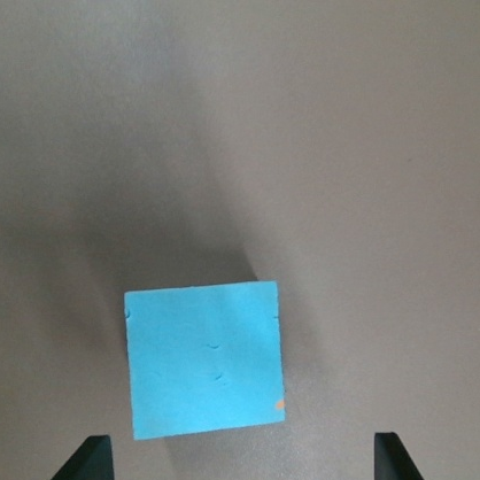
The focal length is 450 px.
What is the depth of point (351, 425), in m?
0.25
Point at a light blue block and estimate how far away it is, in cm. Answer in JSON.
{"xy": [203, 343], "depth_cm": 17.8}
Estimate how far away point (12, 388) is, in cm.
21.8
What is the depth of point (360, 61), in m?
0.25
